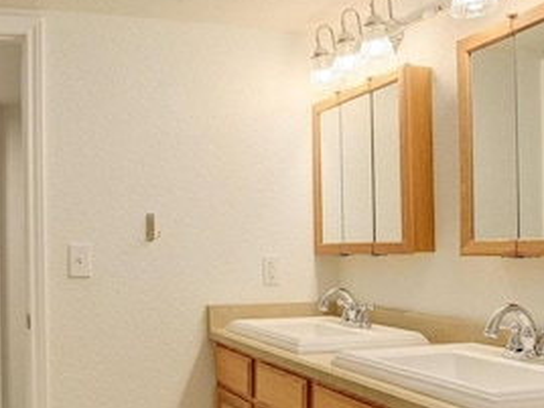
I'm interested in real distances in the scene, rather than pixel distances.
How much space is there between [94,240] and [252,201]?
2.13ft

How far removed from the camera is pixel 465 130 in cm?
203

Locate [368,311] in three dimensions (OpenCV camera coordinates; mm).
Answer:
(331, 387, 2334)

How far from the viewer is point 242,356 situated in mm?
2210

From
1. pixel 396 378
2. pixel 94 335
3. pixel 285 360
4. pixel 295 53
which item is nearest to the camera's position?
pixel 396 378

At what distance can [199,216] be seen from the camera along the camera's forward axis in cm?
247

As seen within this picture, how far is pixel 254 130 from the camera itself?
8.52 ft

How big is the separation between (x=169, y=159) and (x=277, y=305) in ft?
2.35

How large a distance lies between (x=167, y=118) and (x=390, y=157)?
0.82m

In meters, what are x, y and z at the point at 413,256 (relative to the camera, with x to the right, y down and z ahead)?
(0.47, 0.19, 2.30)

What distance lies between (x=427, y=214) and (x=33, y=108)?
1.39 metres

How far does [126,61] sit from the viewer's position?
2.39 meters

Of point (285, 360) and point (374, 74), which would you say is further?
point (374, 74)

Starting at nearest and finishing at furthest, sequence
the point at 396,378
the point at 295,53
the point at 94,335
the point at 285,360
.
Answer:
the point at 396,378, the point at 285,360, the point at 94,335, the point at 295,53

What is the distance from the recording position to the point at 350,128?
249cm

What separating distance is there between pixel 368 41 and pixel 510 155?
0.61 m

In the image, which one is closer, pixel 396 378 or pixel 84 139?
pixel 396 378

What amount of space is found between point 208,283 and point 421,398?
3.98 feet

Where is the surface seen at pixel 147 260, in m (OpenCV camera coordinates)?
(-0.47, 0.21, 2.36)

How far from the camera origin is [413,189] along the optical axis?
2.20 m

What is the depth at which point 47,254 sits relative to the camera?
2.20 m

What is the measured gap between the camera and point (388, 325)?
2348mm

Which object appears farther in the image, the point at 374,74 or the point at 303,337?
the point at 374,74
